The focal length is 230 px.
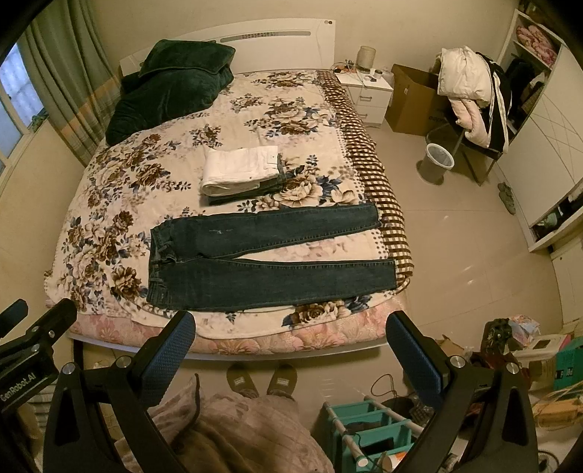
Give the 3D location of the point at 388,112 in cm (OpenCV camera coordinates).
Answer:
(96.6, -125.9, 190.0)

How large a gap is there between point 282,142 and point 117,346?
47.20 inches

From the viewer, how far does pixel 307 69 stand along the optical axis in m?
1.540

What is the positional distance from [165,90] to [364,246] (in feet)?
4.912

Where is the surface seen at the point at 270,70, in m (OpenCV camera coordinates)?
(-0.176, -1.398, 1.537)

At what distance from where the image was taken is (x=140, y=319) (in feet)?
2.235

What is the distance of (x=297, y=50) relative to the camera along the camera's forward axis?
4.631 feet

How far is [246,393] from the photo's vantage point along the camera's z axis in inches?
35.89

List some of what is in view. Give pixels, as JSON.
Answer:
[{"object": "bed", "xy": [88, 203]}]

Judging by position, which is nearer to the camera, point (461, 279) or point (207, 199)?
point (207, 199)

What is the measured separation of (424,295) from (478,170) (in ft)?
5.421

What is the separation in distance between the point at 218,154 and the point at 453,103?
68.48 inches

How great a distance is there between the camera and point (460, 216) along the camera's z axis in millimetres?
1507

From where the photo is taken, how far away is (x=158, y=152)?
1.053 metres

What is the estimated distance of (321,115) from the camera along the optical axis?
117.1cm

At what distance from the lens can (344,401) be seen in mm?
973

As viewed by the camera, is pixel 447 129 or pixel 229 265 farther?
pixel 447 129

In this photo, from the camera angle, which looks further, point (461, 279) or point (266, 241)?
point (461, 279)
